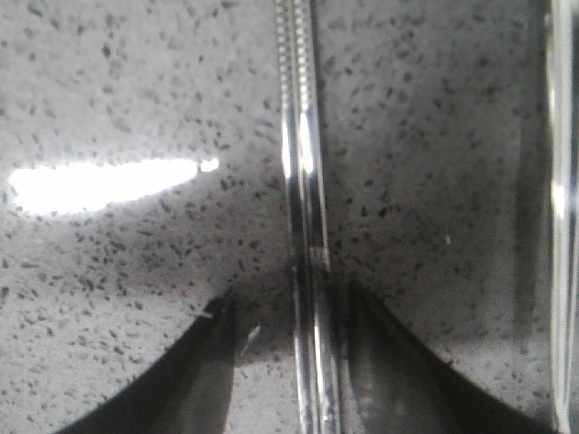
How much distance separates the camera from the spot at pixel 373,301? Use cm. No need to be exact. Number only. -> 11
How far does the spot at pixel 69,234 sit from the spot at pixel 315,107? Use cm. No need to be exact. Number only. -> 7
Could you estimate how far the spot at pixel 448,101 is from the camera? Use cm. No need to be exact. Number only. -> 11
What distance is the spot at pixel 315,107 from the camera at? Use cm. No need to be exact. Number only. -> 10
